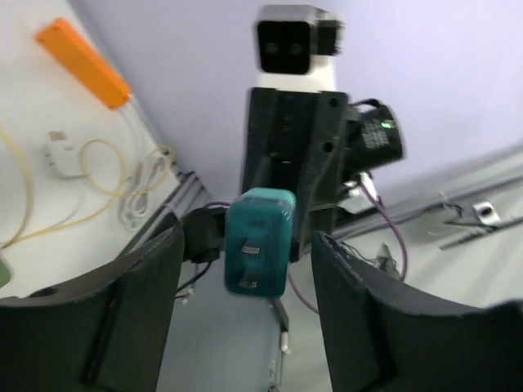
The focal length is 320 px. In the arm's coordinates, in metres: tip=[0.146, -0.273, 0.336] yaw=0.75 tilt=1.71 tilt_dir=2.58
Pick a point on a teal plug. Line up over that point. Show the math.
Teal plug: pixel (260, 216)
Spot straight below the gripper: left of the image
Offset right in the image ≈ -0.017 m (as if seen from straight overhead; perspective puts the point's pixel right of the landing spot)
Offset up in the image ≈ -0.015 m
Image right, in the arm's axes = (cos(yaw), sin(yaw)) = (cos(0.75), sin(0.75)) = (0.732, 0.682)
Image up, in the arm's axes = (-sin(yaw), cos(yaw)) = (-0.682, 0.732)
Move = offset right × image right + offset up × image up = -0.017 × (0.732, 0.682) + (-0.015) × (-0.682, 0.732) = (-0.002, -0.023) m
Target = tip + move = (0.146, -0.273) + (-0.002, -0.023) = (0.144, -0.296) m
Distance to move = √((-0.002)² + (-0.023)²) = 0.023 m
Lined up before moving (within 0.02 m)? 0.023 ≥ 0.02, so no
